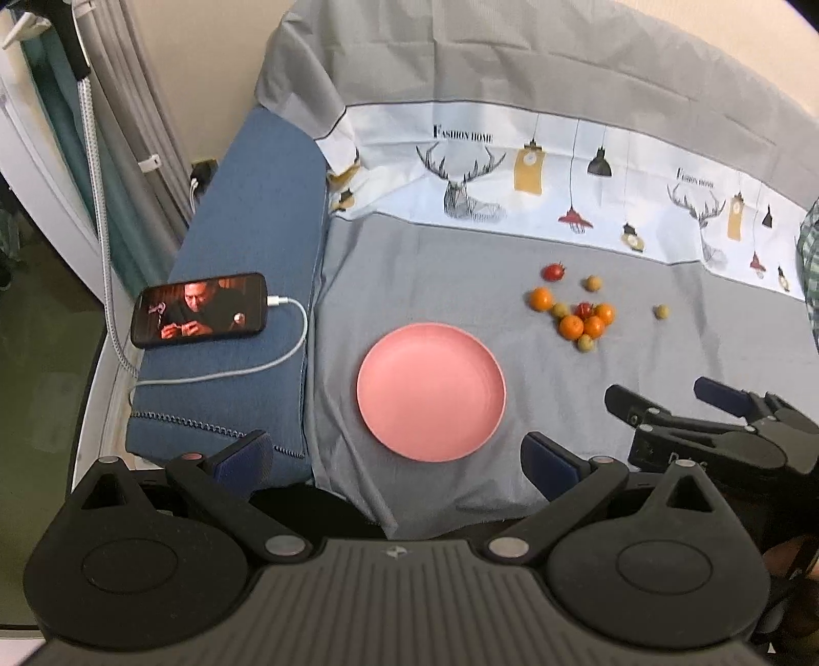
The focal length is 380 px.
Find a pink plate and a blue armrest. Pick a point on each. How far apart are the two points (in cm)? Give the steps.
Pink plate: pixel (431, 392), depth ≈ 51.5 cm
Blue armrest: pixel (251, 226), depth ≈ 46.1 cm
Offset in the image plane ≈ 32.6 cm
Depth offset = 51.5 − 46.1 = 5.4 cm
Total distance = √(offset in the image plane² + depth offset²) = √(32.6² + 5.4²) = 33.0 cm
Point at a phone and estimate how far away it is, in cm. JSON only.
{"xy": [200, 309], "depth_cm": 37.3}
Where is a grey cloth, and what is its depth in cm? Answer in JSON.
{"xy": [451, 277], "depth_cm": 61.9}
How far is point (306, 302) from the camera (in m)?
0.51
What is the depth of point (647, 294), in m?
0.61
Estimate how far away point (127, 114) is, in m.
0.52
